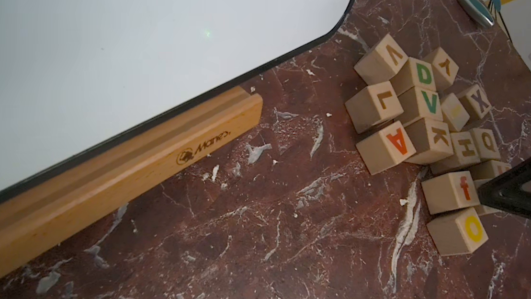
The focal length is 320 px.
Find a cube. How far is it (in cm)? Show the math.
Position in the image: (373, 107)
Edges: (365, 87), (380, 122)
Apparent span = √((380 - 365)² + (122 - 87)²) = 38 px
Physical span ≈ 3.1 cm
Distance = focal length × physical span / apparent span = 320 × 3.1 / 38 = 26.1 cm
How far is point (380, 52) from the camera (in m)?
0.29
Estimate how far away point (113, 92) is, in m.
0.14
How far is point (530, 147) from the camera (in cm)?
40.5
